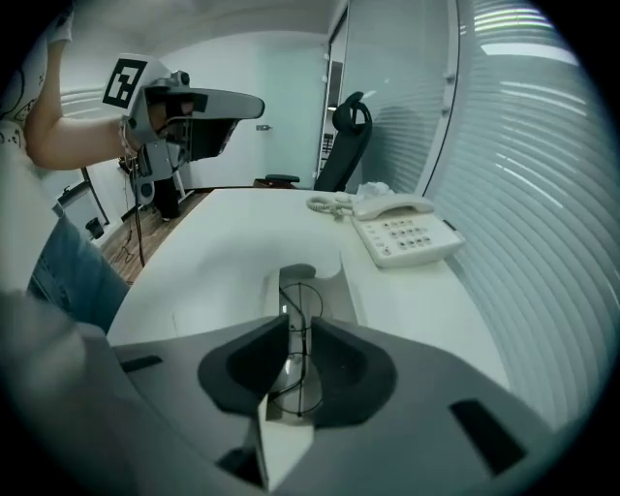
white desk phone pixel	(401, 232)
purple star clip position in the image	Not in frame
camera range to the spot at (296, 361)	122 millimeters
